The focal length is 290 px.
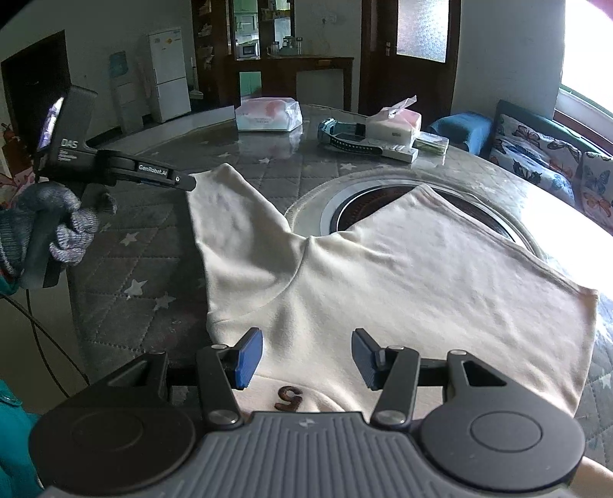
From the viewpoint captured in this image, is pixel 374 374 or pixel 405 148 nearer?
pixel 374 374

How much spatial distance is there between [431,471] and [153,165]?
0.946ft

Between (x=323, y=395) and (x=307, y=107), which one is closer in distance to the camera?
(x=323, y=395)

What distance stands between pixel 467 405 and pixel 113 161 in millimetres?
280

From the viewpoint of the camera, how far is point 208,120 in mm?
3100

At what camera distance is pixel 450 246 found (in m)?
0.278

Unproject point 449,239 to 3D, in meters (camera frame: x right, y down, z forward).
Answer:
(0.157, -0.029, 0.288)

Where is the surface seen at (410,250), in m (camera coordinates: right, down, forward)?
(0.104, -0.015, 0.273)

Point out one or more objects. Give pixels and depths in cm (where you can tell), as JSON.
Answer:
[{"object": "round inset ring", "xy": [326, 203]}, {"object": "cream shirt", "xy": [383, 268], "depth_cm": 25.5}, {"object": "bench", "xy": [127, 245], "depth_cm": 28.4}]

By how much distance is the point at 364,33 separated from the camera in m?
1.826

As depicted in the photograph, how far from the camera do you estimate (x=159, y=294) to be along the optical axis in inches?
9.12

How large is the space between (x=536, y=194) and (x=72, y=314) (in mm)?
710

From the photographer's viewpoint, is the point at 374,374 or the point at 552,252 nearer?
the point at 374,374

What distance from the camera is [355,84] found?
220.9 centimetres

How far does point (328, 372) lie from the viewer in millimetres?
175

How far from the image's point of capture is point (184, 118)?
11.098ft

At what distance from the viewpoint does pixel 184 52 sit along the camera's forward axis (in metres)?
3.120

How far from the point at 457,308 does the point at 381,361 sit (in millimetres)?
165
